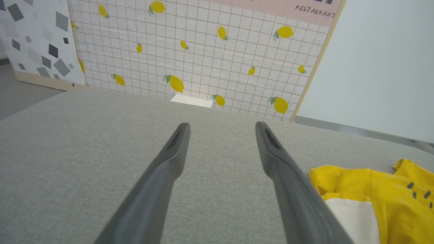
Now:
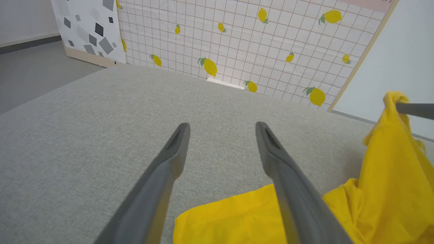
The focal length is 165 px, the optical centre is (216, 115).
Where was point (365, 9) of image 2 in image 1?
[312, 25]
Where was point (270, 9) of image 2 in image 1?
[228, 27]
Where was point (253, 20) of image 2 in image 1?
[214, 38]
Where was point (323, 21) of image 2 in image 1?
[277, 36]
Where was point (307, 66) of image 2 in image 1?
[268, 78]
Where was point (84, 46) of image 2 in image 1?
[37, 69]
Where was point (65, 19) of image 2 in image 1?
[13, 41]
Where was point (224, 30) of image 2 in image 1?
[187, 48]
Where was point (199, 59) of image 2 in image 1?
[164, 77]
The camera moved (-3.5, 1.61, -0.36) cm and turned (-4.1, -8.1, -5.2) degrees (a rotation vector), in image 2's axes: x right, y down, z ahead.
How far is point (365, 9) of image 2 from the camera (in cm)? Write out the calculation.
In image 1: (312, 25)
Lens distortion: too large to triangulate
Depth ≈ 60.6 cm
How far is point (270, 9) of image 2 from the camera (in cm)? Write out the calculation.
In image 1: (228, 27)
Lens distortion: small
Corrected for the turn = (228, 27) rotated by (4.1, 8.1, 5.2) degrees = (262, 11)
Shift in x = 262 - 270 = -8 px, too small to triangulate
Depth ≈ 69.3 cm
